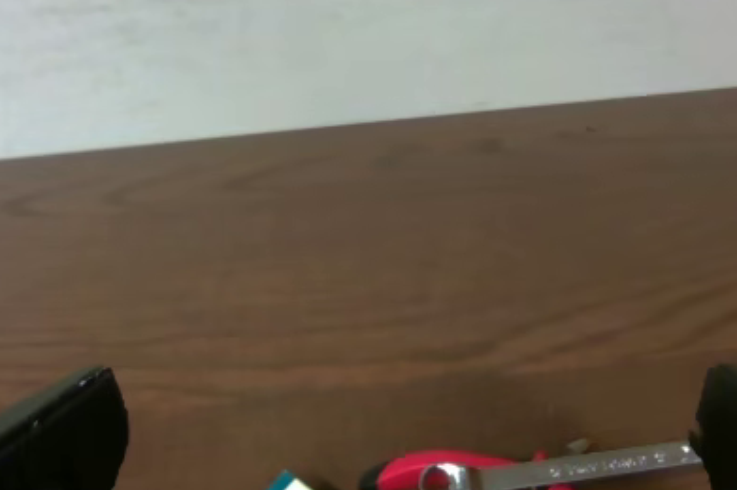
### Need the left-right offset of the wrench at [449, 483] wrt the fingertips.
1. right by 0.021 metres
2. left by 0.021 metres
1. right by 0.021 metres

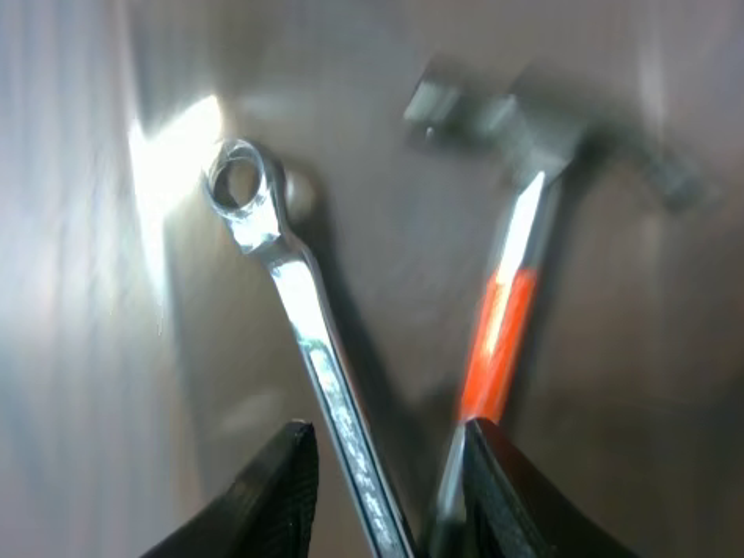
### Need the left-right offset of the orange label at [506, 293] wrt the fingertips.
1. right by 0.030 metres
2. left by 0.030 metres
1. right by 0.030 metres

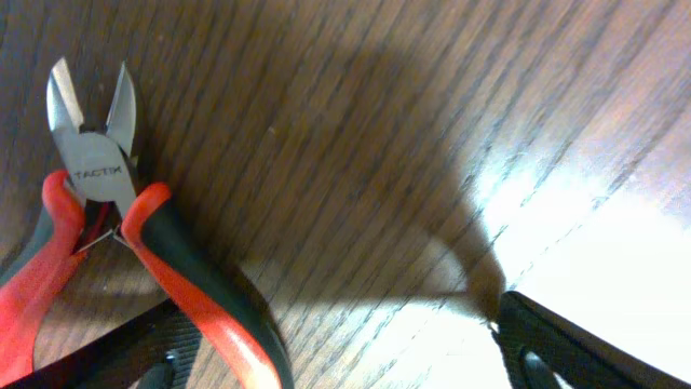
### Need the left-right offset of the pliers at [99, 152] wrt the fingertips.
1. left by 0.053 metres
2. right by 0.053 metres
1. left by 0.053 metres

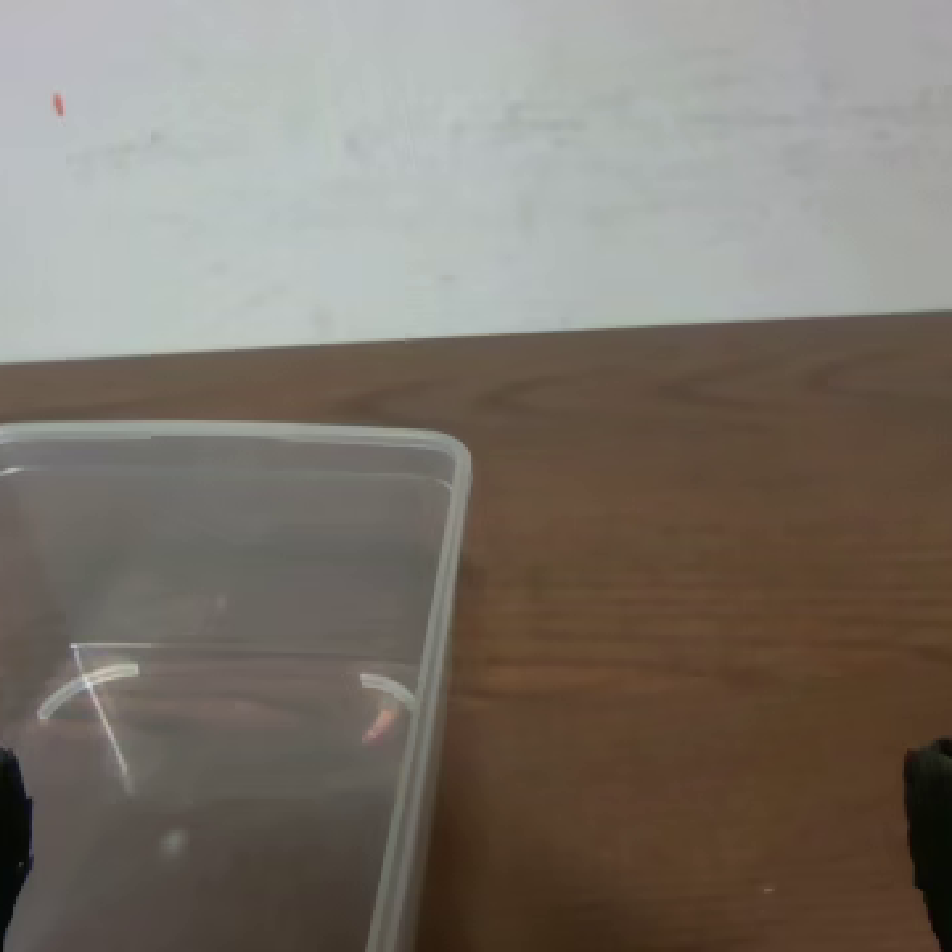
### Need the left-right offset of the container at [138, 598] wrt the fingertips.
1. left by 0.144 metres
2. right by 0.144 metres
1. left by 0.144 metres

